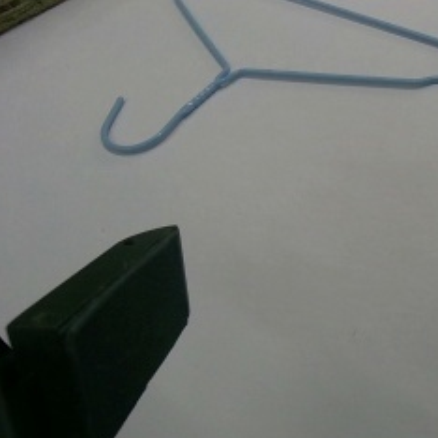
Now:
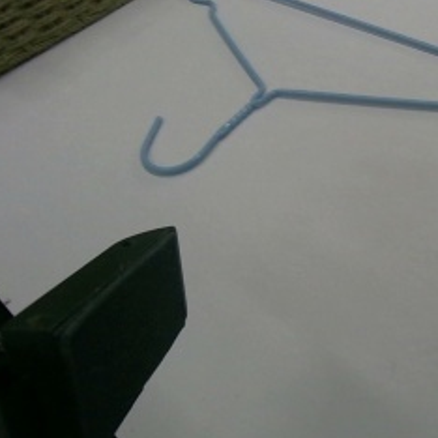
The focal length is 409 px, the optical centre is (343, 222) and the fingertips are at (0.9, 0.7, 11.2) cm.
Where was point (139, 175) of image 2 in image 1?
[99, 154]
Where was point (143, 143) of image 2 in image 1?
[103, 123]
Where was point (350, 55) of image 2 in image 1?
[316, 35]
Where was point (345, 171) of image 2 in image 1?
[310, 147]
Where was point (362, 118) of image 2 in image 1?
[326, 96]
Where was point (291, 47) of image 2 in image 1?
[256, 29]
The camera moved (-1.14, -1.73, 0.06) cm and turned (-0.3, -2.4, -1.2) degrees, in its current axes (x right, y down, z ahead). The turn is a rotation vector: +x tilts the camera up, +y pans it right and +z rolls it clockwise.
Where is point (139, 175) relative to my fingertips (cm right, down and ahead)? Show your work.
Same point in image 1: (99, 154)
Lens distortion: small
Without the rotation = (99, 154) rotated by (0.3, 2.4, 1.2) degrees = (123, 149)
Shift in y = 149 − 175 = -26 px
Pixels from centre = 149 − 222 = -73 px
Depth = (focal length × move down − pixels from centre × move ahead) / shift = (409 × (-1.73) − (-73) × 0.06) / (-26) = (-707.57 − (-4.38)) / (-26) = -703.19 / (-26) = 27.0 cm
Right of the camera = (x − centre x) × depth / focal length = (139 − 343) × 27.0 / 409 = -13.5 cm
Down from the camera = (y − centre y) × depth / focal length = (175 − 222) × 27.0 / 409 = -3.1 cm
From the fingertips = (right, down, depth) − fingertips = (-13.5, -3.1, 27.0) − (0.9, 0.7, 11.2) = (-14.4, -3.8, 15.8) cm
Would the fingertips close on that exact spot? no
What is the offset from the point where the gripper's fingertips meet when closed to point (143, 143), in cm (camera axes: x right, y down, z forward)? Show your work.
Same point in image 1: (103, 123)
Lens distortion: small
Without the rotation = (103, 123) rotated by (0.3, 2.4, 1.2) degrees = (127, 118)
Shift in y = 118 − 143 = -25 px
Pixels from centre = 118 − 222 = -104 px
Depth = (focal length × move down − pixels from centre × move ahead) / shift = (409 × (-1.73) − (-104) × 0.06) / (-25) = (-707.57 − (-6.24)) / (-25) = -701.33 / (-25) = 28.1 cm
Right of the camera ≈ -13.9 cm
Down from the camera ≈ -5.4 cm
From the fingertips = (right, down, depth) − fingertips = (-13.9, -5.4, 28.1) − (0.9, 0.7, 11.2) = (-14.8, -6.1, 16.9) cm
Would the fingertips close on that exact spot? no
